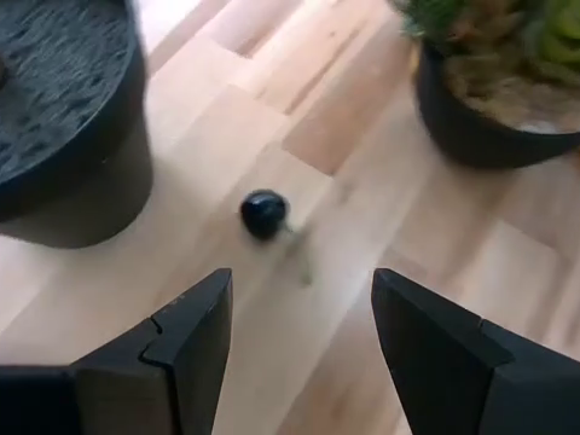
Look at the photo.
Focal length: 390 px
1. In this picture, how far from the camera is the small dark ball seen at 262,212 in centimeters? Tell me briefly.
19.6 centimetres or so.
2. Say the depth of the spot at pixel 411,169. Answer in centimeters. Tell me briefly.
23.2 centimetres.
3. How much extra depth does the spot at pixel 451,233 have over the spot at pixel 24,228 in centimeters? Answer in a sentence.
The spot at pixel 451,233 is 7.0 centimetres farther back.
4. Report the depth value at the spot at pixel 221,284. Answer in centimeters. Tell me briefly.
9.2 centimetres or so.
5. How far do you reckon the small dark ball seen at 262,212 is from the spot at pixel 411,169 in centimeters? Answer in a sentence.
That's roughly 9.5 centimetres.
